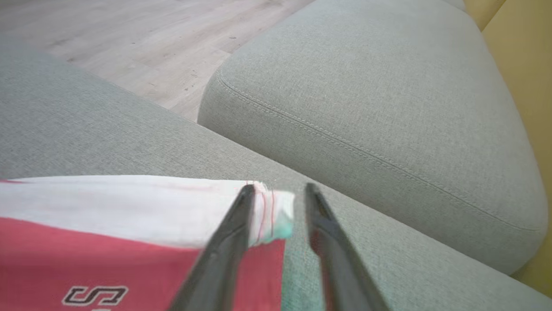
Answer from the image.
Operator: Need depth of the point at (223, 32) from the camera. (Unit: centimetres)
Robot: about 115.8 cm
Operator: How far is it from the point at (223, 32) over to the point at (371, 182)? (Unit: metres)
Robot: about 1.167 m
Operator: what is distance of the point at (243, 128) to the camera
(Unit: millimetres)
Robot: about 324 mm
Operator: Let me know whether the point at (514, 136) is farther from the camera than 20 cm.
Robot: yes
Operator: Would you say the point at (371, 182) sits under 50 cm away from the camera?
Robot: yes
